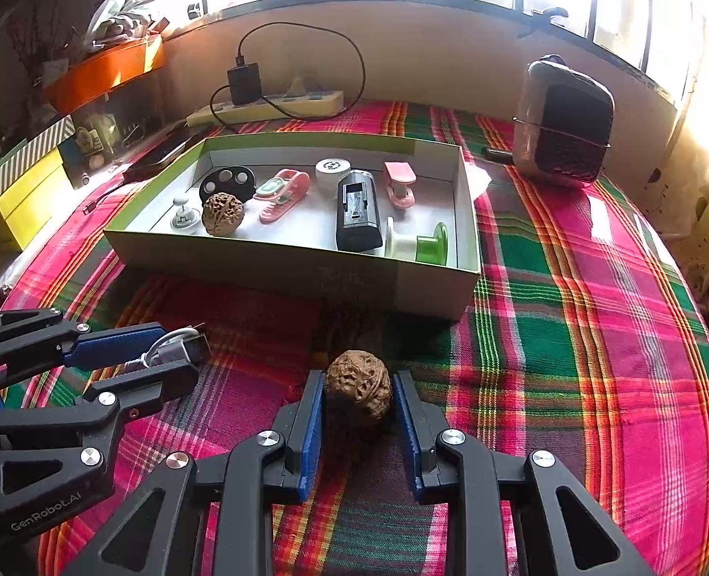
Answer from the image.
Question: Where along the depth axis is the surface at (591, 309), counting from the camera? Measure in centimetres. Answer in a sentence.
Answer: From the lens, the surface at (591, 309) is about 15.2 centimetres away.

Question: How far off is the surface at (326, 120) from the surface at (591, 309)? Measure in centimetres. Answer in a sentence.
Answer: distance from the surface at (591, 309) to the surface at (326, 120) is roughly 37.5 centimetres

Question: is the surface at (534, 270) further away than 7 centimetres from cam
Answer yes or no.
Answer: yes

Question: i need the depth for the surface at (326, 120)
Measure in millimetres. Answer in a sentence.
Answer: The depth of the surface at (326, 120) is 365 millimetres.

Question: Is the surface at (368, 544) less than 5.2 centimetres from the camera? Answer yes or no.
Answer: no

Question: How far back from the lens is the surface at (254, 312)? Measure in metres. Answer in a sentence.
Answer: The range from the camera to the surface at (254, 312) is 0.154 metres.

